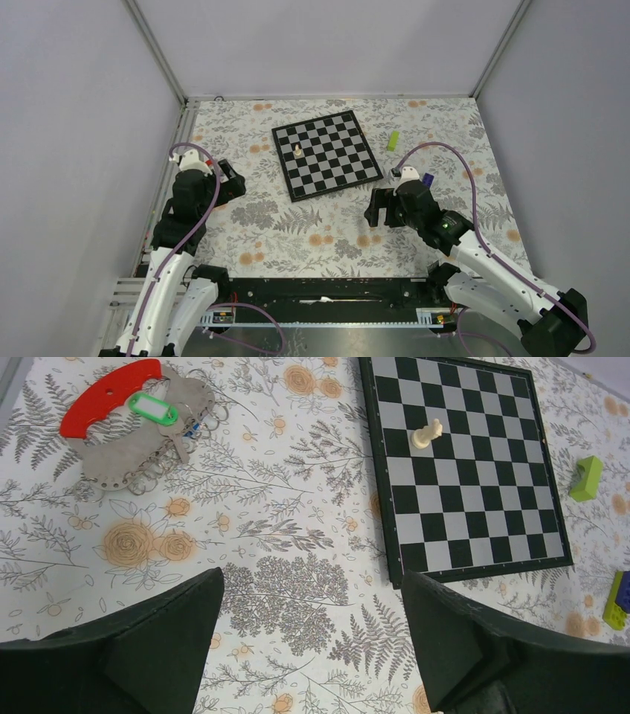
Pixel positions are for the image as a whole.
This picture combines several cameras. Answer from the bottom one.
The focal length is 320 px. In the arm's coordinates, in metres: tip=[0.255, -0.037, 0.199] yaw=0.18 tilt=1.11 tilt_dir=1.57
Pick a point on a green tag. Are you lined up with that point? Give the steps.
Green tag: at (151, 408)
Going straight down, the gripper lands at: (248, 593)
Offset right in the image ≈ -0.105 m
Offset up in the image ≈ 0.178 m
Image right, in the arm's axes = (cos(yaw), sin(yaw)) = (cos(0.18), sin(0.18)) = (0.984, 0.179)
Image up, in the arm's axes = (-sin(yaw), cos(yaw)) = (-0.179, 0.984)
Move = offset right * image right + offset up * image up = -0.105 * (0.984, 0.179) + 0.178 * (-0.179, 0.984) = (-0.135, 0.156) m
Goal = tip + move = (0.255, -0.037) + (-0.135, 0.156) = (0.120, 0.119) m
Distance to move = sqrt((-0.135)^2 + 0.156^2) = 0.206 m
Lined up (within 0.02 m)? 0.206 >= 0.02, so no
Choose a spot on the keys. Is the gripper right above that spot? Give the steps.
Keys: at (179, 445)
Going straight down, the gripper lands at: (248, 593)
Offset right in the image ≈ -0.077 m
Offset up in the image ≈ 0.141 m
Image right, in the arm's axes = (cos(yaw), sin(yaw)) = (cos(0.18), sin(0.18)) = (0.984, 0.179)
Image up, in the arm's axes = (-sin(yaw), cos(yaw)) = (-0.179, 0.984)
Move = offset right * image right + offset up * image up = -0.077 * (0.984, 0.179) + 0.141 * (-0.179, 0.984) = (-0.101, 0.125) m
Goal = tip + move = (0.255, -0.037) + (-0.101, 0.125) = (0.154, 0.088) m
Distance to move = sqrt((-0.101)^2 + 0.125^2) = 0.161 m
Lined up (within 0.02 m)? 0.161 >= 0.02, so no
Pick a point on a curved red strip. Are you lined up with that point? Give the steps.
Curved red strip: at (108, 395)
Going straight down, the gripper lands at: (248, 593)
Offset right in the image ≈ -0.143 m
Offset up in the image ≈ 0.184 m
Image right, in the arm's axes = (cos(yaw), sin(yaw)) = (cos(0.18), sin(0.18)) = (0.984, 0.179)
Image up, in the arm's axes = (-sin(yaw), cos(yaw)) = (-0.179, 0.984)
Move = offset right * image right + offset up * image up = -0.143 * (0.984, 0.179) + 0.184 * (-0.179, 0.984) = (-0.174, 0.155) m
Goal = tip + move = (0.255, -0.037) + (-0.174, 0.155) = (0.081, 0.118) m
Distance to move = sqrt((-0.174)^2 + 0.155^2) = 0.233 m
Lined up (within 0.02 m)? 0.233 >= 0.02, so no
